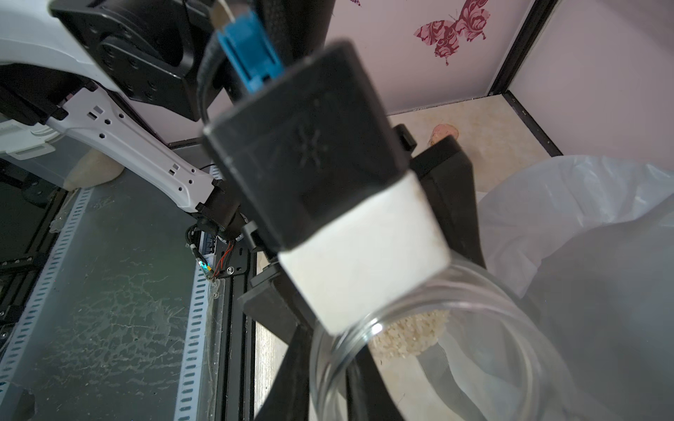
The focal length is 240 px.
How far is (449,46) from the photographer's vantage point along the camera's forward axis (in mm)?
594

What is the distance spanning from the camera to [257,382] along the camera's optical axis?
40.3cm

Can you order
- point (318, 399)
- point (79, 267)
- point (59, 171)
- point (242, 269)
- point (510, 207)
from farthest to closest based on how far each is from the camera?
1. point (59, 171)
2. point (79, 267)
3. point (242, 269)
4. point (510, 207)
5. point (318, 399)

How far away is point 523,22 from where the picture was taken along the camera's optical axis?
1.850 ft

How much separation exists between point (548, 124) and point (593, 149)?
115 millimetres

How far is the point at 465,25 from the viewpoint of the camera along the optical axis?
558mm

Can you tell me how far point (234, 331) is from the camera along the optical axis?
1.462ft

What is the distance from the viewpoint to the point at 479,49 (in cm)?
61.0

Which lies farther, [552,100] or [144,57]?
[552,100]

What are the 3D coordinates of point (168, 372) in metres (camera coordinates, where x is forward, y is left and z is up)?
(0.424, 0.288, -0.285)

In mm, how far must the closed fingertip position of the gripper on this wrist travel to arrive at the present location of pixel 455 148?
99

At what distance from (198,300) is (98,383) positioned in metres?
0.202

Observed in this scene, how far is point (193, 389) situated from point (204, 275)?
0.183 m

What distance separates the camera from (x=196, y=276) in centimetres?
50.4

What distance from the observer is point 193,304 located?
1.561 feet

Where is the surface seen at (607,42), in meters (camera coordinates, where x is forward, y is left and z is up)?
(0.440, -0.522, 0.279)

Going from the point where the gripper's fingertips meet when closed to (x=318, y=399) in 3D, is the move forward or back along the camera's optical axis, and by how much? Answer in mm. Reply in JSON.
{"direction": "back", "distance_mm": 34}

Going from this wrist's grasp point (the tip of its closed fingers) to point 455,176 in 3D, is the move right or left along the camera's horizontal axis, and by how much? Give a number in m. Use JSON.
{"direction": "right", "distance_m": 0.062}

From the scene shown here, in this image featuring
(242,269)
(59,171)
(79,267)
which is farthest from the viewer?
(59,171)

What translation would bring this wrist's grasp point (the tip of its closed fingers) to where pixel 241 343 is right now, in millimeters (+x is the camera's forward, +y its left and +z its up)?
(339, 161, -192)

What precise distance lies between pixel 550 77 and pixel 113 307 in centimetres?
108.3

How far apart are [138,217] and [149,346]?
0.296m

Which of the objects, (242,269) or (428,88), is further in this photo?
(428,88)

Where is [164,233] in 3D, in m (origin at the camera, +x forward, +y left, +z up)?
(0.565, 0.394, -0.069)

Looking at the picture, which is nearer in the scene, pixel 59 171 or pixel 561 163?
pixel 561 163

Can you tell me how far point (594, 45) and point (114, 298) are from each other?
3.555ft

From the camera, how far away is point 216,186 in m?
0.447
